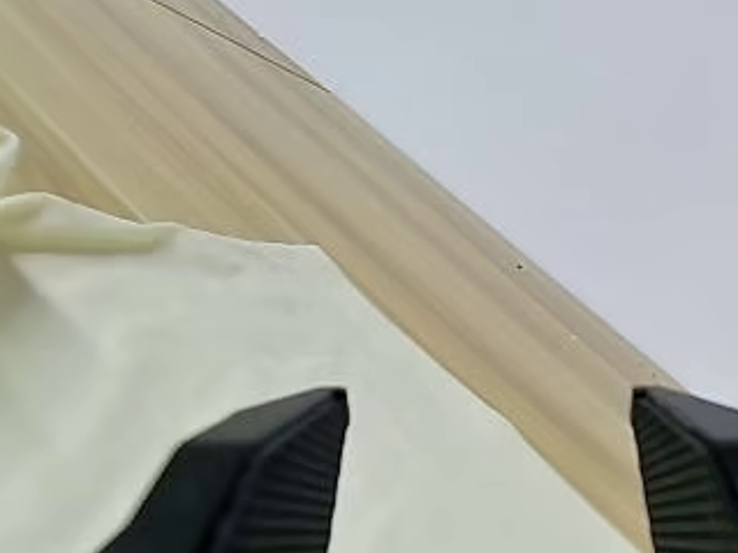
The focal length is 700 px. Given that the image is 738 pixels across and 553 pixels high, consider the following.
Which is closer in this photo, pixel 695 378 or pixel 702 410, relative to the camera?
pixel 702 410

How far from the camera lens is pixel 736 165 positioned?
580mm

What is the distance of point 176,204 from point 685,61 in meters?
0.451

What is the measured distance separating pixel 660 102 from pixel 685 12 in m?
0.073

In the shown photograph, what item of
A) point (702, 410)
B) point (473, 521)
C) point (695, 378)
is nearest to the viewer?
point (702, 410)

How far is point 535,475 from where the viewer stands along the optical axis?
358 millimetres

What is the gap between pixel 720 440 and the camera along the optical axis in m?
0.069

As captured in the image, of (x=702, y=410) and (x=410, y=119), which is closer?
(x=702, y=410)

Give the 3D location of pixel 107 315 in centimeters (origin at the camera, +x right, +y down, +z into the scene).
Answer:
(-9.8, 1.6, 27.4)

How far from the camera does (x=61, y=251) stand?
0.941ft

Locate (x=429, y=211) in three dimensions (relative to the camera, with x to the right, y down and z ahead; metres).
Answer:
(0.057, -0.059, 0.656)

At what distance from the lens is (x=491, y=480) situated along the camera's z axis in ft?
1.100

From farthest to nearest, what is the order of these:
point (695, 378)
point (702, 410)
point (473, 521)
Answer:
point (695, 378), point (473, 521), point (702, 410)

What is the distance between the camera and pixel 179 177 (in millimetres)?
421

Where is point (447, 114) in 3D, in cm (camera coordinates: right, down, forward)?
(7.9, -15.9, 71.4)

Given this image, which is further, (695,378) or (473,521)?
(695,378)

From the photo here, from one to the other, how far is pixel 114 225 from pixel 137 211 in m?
0.054

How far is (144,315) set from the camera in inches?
11.33

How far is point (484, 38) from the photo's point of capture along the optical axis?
695mm

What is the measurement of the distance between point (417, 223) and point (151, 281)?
33.2cm

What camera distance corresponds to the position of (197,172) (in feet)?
1.434

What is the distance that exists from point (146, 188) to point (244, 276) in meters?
0.074

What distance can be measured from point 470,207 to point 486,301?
0.576 ft
